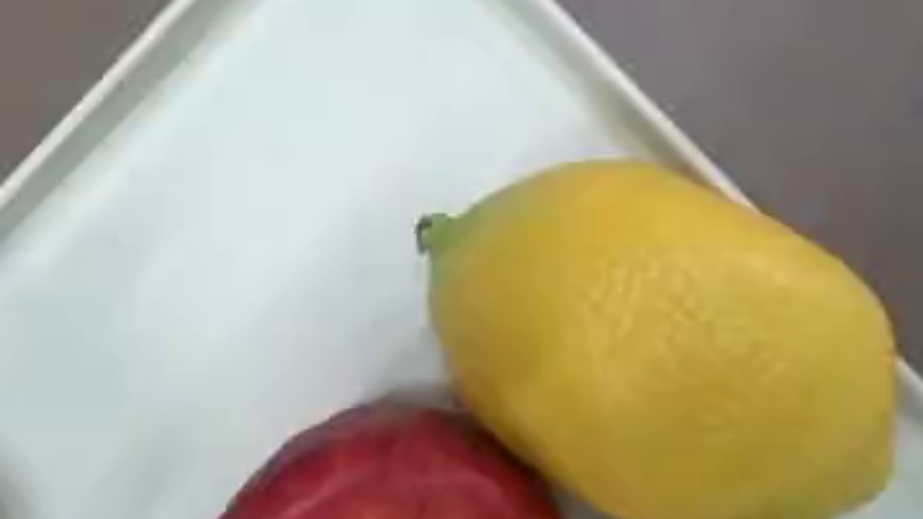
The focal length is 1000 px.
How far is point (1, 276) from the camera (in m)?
0.222
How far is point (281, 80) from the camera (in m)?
0.215
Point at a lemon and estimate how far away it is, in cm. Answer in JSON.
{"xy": [662, 345], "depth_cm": 15.2}
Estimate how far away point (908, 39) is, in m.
0.207
